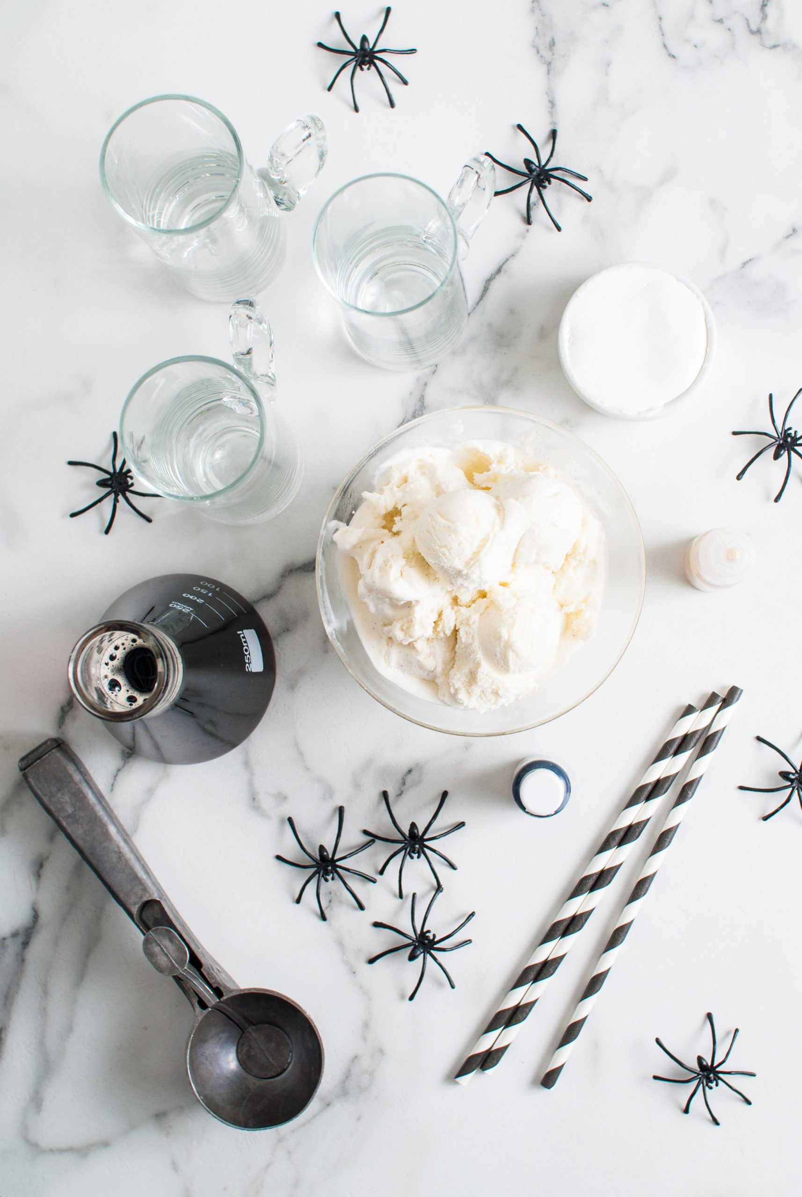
the black and white striped paper straw at (x=640, y=890) span ... 0.206 m
physical length of the metal ice cream scoop at (x=231, y=1020) ... 0.201 m
the glass mug at (x=215, y=429) - width ... 0.092 m
width (the black and white striped paper straw at (x=640, y=890)) ... 0.005 m
the glass bowl at (x=614, y=570) breadth ... 0.138 m
